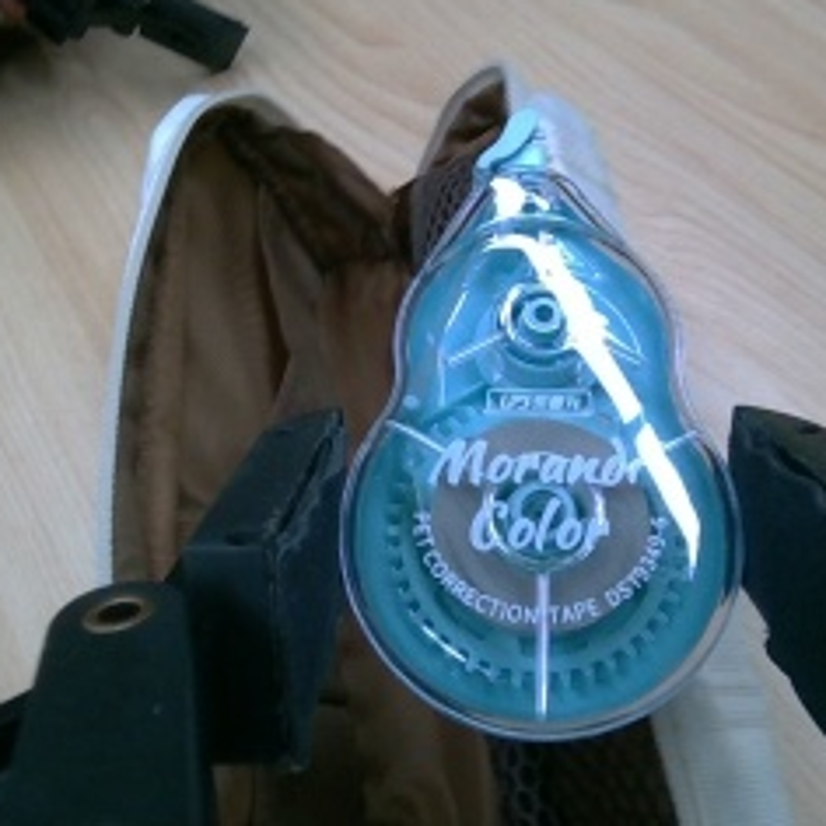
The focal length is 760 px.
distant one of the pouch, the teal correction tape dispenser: the pouch
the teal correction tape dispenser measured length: 6 cm
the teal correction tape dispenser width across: 4 cm
